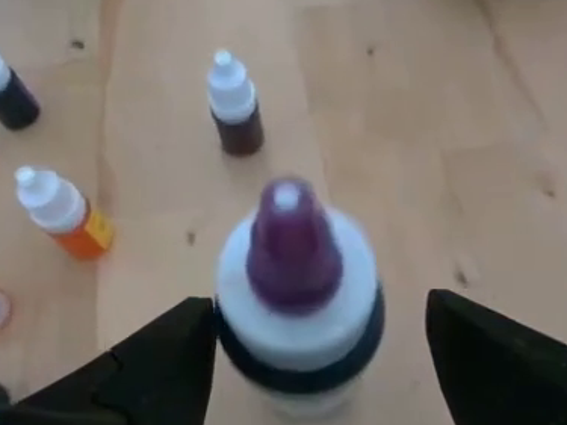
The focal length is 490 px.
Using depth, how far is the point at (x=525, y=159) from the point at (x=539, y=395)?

0.151 meters.

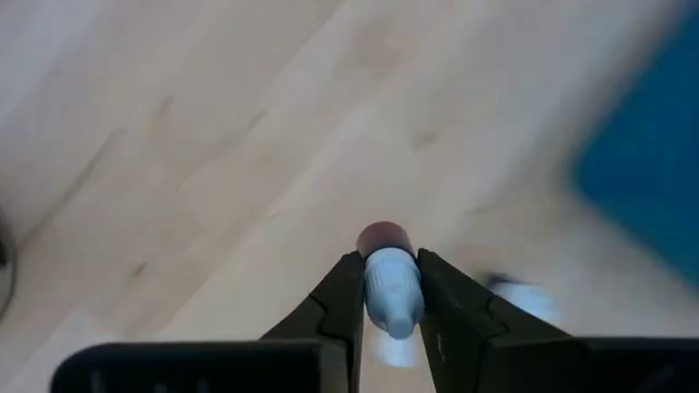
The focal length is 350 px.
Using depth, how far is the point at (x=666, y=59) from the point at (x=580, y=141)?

0.073 meters.

